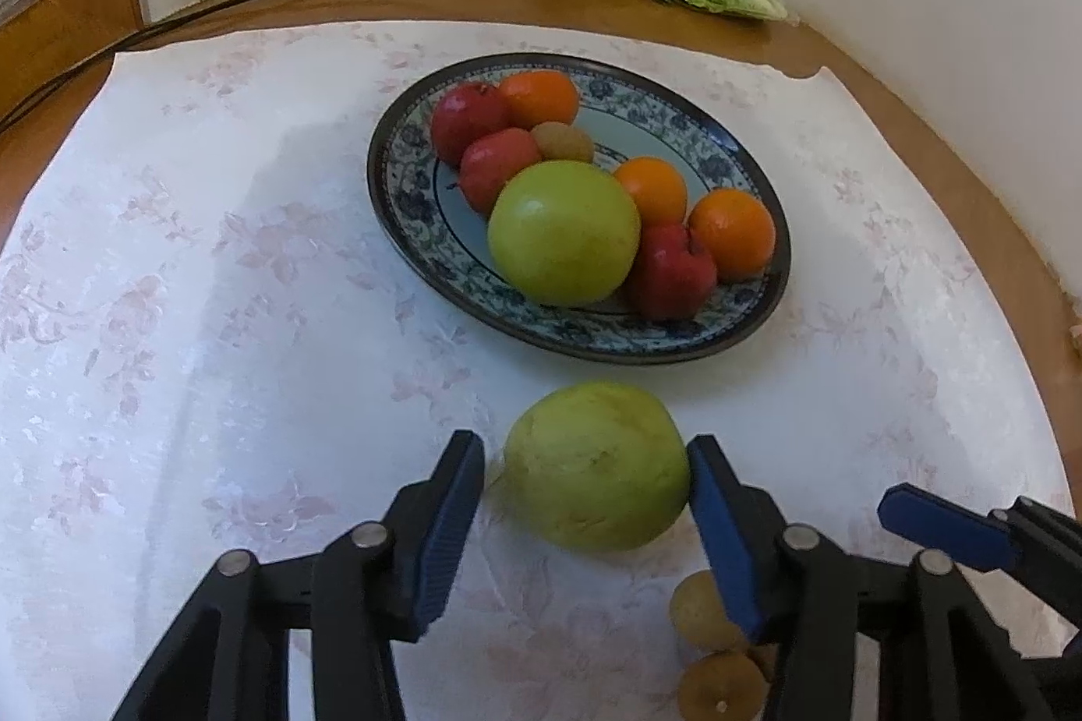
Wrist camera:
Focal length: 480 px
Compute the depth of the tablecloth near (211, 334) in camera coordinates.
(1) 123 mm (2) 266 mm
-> (1) 123 mm
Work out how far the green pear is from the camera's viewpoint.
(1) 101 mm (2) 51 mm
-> (1) 101 mm
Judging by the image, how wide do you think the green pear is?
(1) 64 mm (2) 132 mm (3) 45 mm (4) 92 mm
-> (3) 45 mm
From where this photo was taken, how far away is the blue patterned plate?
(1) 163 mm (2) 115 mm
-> (1) 163 mm
